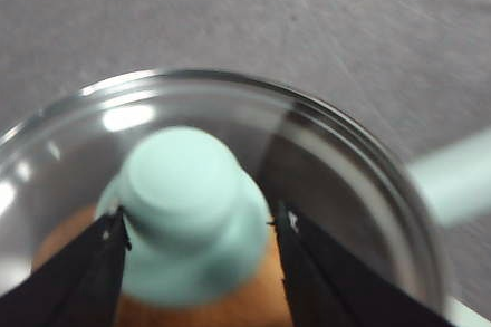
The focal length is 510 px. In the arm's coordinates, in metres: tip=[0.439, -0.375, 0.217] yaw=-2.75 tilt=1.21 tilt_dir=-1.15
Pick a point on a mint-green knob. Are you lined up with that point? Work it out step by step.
Mint-green knob: at (189, 201)
Going straight down, the gripper lands at: (206, 221)
Error right in the image: about -0.003 m
Error up in the image: about 0.002 m
Image right, in the arm's axes = (cos(yaw), sin(yaw)) = (cos(-2.75), sin(-2.75)) = (-0.924, -0.382)
Image up, in the arm's axes = (-sin(yaw), cos(yaw)) = (0.382, -0.924)
Move = error right * image right + error up * image up = -0.003 * (-0.924, -0.382) + 0.002 * (0.382, -0.924) = (0.004, -0.001) m
Goal = tip + move = (0.439, -0.375) + (0.004, -0.001) = (0.443, -0.376) m
Distance to move = sqrt(0.004^2 + (-0.001)^2) = 0.004 m
Lined up (within 0.02 m)? 0.004 < 0.02, so yes
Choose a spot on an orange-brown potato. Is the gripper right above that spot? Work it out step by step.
Orange-brown potato: at (205, 323)
Going straight down, the gripper lands at: (206, 221)
Error right in the image: about -0.002 m
Error up in the image: about -0.010 m
Image right, in the arm's axes = (cos(yaw), sin(yaw)) = (cos(-2.75), sin(-2.75)) = (-0.924, -0.382)
Image up, in the arm's axes = (-sin(yaw), cos(yaw)) = (0.382, -0.924)
Move = error right * image right + error up * image up = -0.002 * (-0.924, -0.382) + (-0.010) * (0.382, -0.924) = (-0.002, 0.010) m
Goal = tip + move = (0.439, -0.375) + (-0.002, 0.010) = (0.437, -0.365) m
Distance to move = sqrt((-0.002)^2 + 0.010^2) = 0.010 m
Lined up (within 0.02 m)? 0.010 < 0.02, so yes
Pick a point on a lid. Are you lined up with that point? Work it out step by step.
Lid: at (61, 155)
Going straight down, the gripper lands at: (206, 221)
Error right in the image: about -0.059 m
Error up in the image: about 0.061 m
Image right, in the arm's axes = (cos(yaw), sin(yaw)) = (cos(-2.75), sin(-2.75)) = (-0.924, -0.382)
Image up, in the arm's axes = (-sin(yaw), cos(yaw)) = (0.382, -0.924)
Move = error right * image right + error up * image up = -0.059 * (-0.924, -0.382) + 0.061 * (0.382, -0.924) = (0.078, -0.034) m
Goal = tip + move = (0.439, -0.375) + (0.078, -0.034) = (0.517, -0.409) m
Distance to move = sqrt(0.078^2 + (-0.034)^2) = 0.085 m
Lined up (within 0.02 m)? 0.085 >= 0.02, so no
